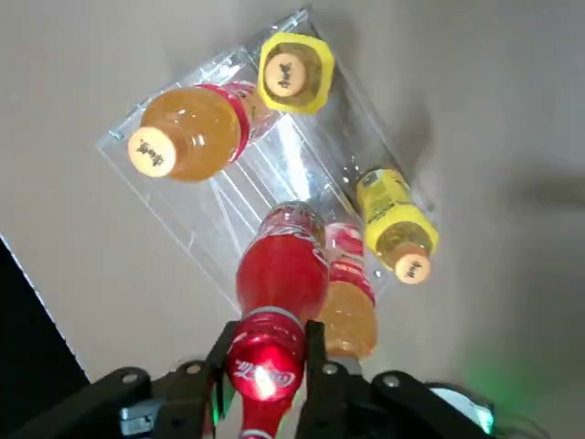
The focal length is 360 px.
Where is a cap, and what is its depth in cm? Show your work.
Location: (285, 73)
Edge pixels: (264, 74), (306, 74)
Span in pixels = 306 - 264 = 42 px
Physical span ≈ 2.9 cm
Depth = focal length * physical span / span in pixels = 360 * 2.9 / 42 = 24.9 cm
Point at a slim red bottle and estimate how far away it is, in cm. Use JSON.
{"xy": [283, 272], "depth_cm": 16.7}
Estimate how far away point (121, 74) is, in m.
0.472
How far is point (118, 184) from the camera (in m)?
0.539
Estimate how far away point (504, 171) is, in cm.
46.2
